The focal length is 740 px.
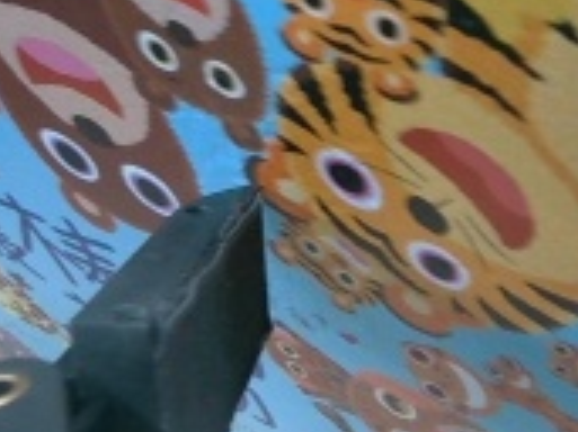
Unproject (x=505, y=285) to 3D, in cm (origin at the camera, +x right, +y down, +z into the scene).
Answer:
(2.4, 0.8, 8.0)

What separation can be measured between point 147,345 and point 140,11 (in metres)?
0.038

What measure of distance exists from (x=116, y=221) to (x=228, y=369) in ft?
0.226

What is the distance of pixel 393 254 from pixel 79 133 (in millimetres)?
59

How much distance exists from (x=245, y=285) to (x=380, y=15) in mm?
41

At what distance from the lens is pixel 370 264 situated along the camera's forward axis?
0.094 m

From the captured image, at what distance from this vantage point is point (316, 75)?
7.5 centimetres

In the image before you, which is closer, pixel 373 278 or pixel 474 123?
pixel 474 123

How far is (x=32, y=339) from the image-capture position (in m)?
0.265

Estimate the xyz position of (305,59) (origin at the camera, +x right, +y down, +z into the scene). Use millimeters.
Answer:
(2, -16, 75)

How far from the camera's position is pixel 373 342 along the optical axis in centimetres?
11.6

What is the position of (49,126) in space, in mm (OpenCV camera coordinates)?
(-39, -15, 131)

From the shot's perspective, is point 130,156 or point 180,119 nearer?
point 180,119

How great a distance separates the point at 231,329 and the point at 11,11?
0.166 ft

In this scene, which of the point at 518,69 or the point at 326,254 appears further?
the point at 326,254

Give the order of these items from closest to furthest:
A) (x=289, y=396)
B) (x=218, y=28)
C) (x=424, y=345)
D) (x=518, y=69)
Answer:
1. (x=518, y=69)
2. (x=218, y=28)
3. (x=424, y=345)
4. (x=289, y=396)

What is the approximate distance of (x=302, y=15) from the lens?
0.231ft

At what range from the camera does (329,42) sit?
0.071 metres

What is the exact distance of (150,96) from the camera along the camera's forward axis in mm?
97

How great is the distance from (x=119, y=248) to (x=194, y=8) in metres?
0.094

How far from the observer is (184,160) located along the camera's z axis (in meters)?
0.104

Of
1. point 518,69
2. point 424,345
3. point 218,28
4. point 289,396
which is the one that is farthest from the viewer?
point 289,396

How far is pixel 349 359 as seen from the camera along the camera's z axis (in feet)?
0.427
